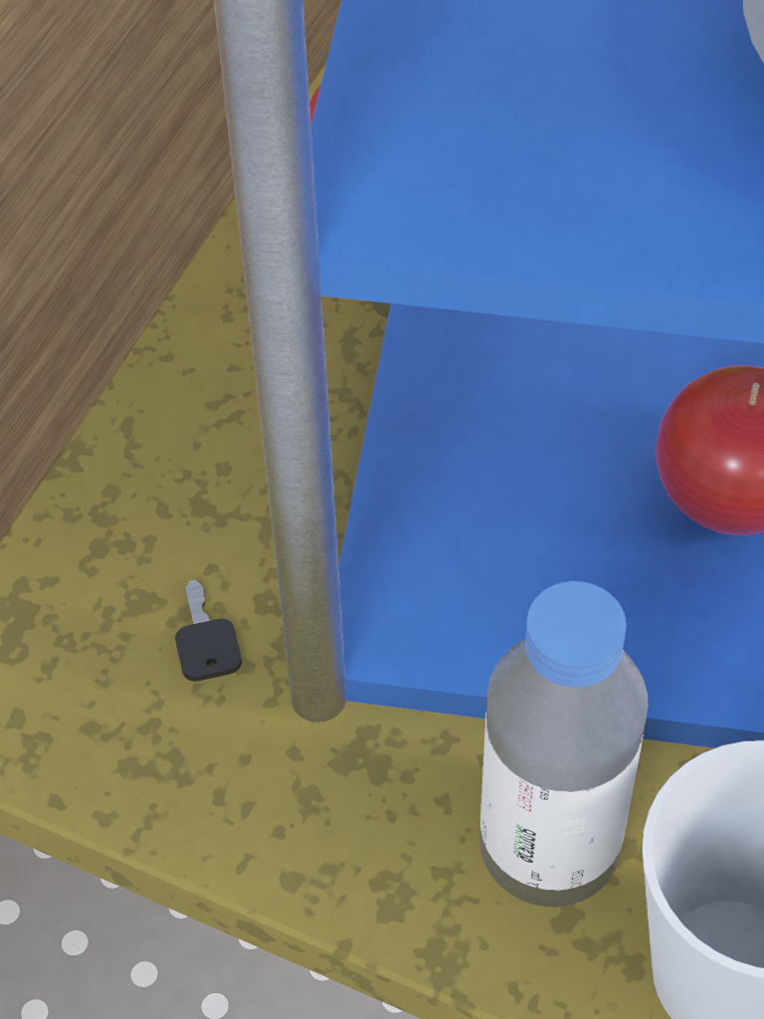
<question>Which is closer to where the photo was taken from, the bottle located at 561,748 or the spot at 668,688?</question>
<answer>bottle located at 561,748</answer>
<question>In this image, which is closer: the key located at 206,642 or the spot at 196,224?</question>
<answer>key located at 206,642</answer>
<question>The spot at 379,684 and the spot at 687,210: which of them is farther from the lens?</question>
<answer>spot at 379,684</answer>
<question>How far apart are the bottle located at 561,748 and the key located at 206,642 in real space, point to point? I need it in cm. Leave out the unit.</question>
<answer>19.8</answer>
<question>Depth of the spot at 206,38 from the viewer? I need it in cm. Leave out the unit.</question>
<answer>146.6</answer>
<question>For this image, determine the depth of the spot at 364,463. I need it in cm. Leave out the unit.</question>
<answer>81.6</answer>
<question>Is the spot at 329,482 at less than 100 centimetres from the camera? Return a boolean.</question>
<answer>true</answer>
